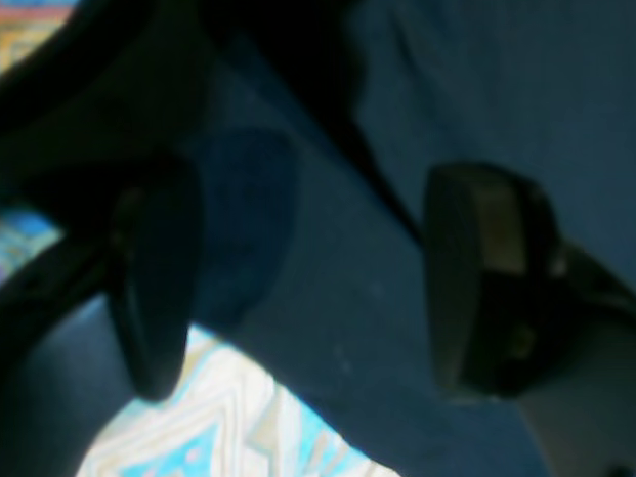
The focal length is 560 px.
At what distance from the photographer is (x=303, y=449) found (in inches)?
7.70

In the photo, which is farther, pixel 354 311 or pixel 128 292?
pixel 354 311

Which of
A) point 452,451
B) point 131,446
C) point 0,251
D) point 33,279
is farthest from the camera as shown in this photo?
point 452,451

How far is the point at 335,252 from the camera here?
0.15m

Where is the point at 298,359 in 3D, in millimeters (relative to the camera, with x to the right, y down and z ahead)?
(-6, 37, 172)

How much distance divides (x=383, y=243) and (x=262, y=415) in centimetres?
6.7

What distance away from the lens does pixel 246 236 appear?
0.448 ft

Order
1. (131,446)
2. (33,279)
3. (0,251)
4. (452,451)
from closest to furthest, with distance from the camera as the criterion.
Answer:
(33,279), (0,251), (131,446), (452,451)

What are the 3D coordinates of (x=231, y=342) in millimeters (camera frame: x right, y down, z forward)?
(-24, 29, 158)

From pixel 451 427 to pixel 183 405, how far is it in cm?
14.1

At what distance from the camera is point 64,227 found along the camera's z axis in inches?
4.12

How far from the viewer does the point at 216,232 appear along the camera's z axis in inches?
5.14

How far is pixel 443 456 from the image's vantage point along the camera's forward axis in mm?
255

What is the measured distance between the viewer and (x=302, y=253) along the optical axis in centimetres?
14.8

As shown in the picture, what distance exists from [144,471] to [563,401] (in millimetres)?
116

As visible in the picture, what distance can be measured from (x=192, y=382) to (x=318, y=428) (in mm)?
62

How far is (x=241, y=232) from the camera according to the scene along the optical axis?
0.444ft

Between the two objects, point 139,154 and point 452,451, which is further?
point 452,451

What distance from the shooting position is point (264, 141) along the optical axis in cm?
13.1

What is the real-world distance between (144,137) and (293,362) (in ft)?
0.29

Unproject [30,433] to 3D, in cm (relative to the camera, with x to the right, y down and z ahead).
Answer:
(-3.7, 2.5, 7.2)
